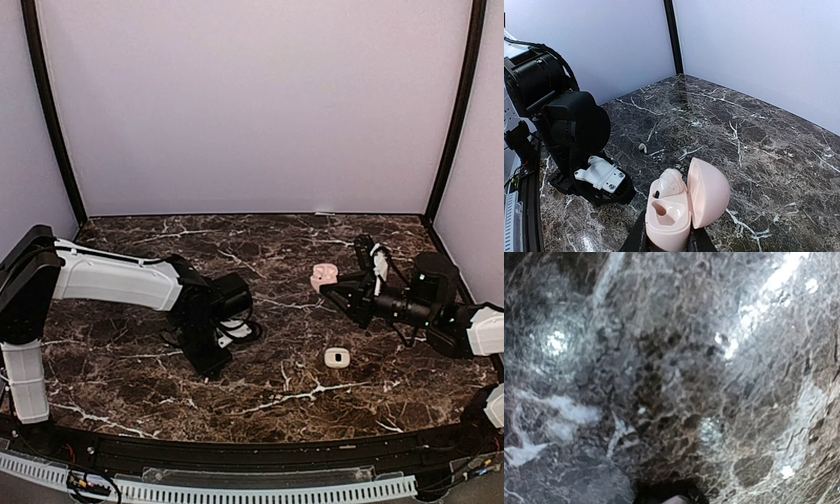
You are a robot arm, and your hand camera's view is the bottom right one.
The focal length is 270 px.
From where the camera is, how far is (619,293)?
0.063m

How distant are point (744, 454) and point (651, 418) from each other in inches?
1.41

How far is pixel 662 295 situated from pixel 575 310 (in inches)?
0.86

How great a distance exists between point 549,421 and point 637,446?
2.8cm

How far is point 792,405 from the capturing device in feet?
0.271

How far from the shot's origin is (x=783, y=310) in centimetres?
6.8

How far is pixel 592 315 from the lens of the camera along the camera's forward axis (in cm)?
6.4

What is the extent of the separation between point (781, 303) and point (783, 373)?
2.1cm

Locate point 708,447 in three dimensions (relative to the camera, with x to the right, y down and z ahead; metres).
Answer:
(0.012, 0.023, 0.086)

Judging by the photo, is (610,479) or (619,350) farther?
(610,479)

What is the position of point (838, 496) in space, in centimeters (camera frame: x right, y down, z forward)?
(8.5, 6.2, 11.3)

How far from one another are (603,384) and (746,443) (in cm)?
5.0

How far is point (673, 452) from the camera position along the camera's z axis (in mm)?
86

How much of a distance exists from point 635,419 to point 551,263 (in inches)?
1.92

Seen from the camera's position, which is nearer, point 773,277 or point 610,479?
point 773,277

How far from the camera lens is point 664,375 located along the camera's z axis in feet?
0.241

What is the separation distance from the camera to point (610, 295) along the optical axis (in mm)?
63

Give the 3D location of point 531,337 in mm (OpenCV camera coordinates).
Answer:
(-37, -10, 65)

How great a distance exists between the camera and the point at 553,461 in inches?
3.32

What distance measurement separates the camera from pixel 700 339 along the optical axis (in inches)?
2.75

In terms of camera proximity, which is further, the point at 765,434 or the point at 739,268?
the point at 765,434
